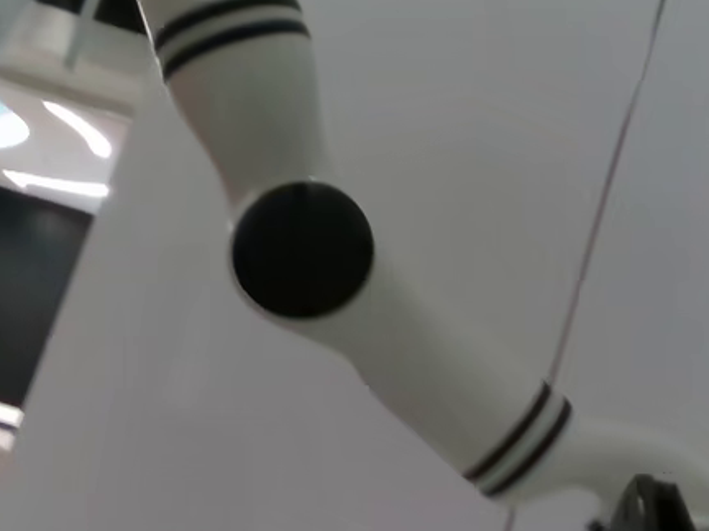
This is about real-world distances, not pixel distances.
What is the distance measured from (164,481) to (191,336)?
0.344ft

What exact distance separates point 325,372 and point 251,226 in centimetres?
35.4

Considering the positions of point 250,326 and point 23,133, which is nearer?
point 250,326

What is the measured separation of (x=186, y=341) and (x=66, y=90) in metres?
2.12

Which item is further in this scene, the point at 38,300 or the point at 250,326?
the point at 38,300

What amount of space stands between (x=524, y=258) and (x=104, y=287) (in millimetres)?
312

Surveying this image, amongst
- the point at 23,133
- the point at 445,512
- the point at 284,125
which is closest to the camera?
the point at 284,125

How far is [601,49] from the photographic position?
2.491 feet

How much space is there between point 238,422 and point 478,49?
0.33 metres

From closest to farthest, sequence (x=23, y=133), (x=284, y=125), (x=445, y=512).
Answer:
(x=284, y=125), (x=445, y=512), (x=23, y=133)

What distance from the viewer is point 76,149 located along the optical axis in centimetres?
345.1

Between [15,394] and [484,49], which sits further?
[15,394]

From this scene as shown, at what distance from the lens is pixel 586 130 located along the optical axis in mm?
751

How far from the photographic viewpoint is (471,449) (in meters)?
0.41

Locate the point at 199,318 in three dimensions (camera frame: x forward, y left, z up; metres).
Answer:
(0.735, 0.114, -0.039)

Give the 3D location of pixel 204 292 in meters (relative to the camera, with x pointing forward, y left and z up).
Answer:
(0.737, 0.111, -0.020)

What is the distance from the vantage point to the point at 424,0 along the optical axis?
765mm

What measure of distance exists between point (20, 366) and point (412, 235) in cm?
334.4

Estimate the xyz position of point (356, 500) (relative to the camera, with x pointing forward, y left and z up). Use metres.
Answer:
(0.718, -0.002, -0.170)

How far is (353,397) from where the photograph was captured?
0.73 metres

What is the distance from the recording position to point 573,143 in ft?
2.46

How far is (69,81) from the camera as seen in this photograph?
106.04 inches

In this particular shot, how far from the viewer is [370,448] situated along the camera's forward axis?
2.367ft
